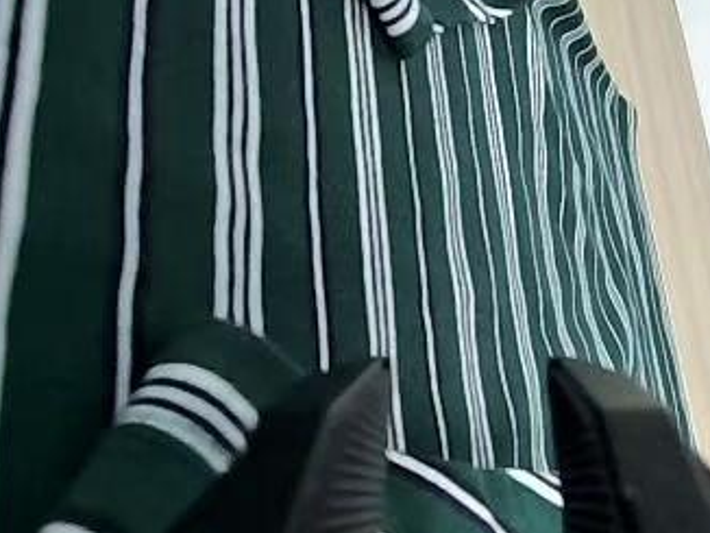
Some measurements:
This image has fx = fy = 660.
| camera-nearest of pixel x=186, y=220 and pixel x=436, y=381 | pixel x=186, y=220 |
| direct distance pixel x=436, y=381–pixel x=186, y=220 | 8.8 cm |
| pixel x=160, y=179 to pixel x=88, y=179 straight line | 1.4 cm |
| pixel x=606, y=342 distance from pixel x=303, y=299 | 20.7 cm |
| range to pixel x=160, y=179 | 13.3 cm |
